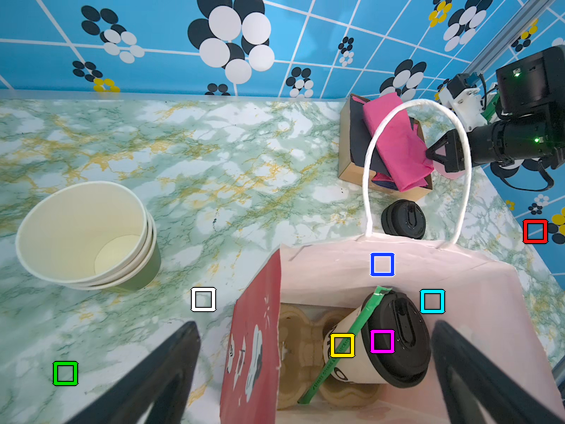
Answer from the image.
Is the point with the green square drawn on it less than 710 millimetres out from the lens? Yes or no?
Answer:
Yes.
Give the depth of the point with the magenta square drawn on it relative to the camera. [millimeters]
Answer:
229 millimetres.
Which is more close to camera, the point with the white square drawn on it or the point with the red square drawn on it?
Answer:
The point with the white square drawn on it.
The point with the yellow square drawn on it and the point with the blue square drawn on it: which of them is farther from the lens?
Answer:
The point with the yellow square drawn on it.
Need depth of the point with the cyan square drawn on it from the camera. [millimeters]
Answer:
255 millimetres.
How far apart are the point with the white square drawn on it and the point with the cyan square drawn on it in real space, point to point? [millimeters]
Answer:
301 millimetres.
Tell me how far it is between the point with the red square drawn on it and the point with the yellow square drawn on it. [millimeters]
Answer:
759 millimetres.
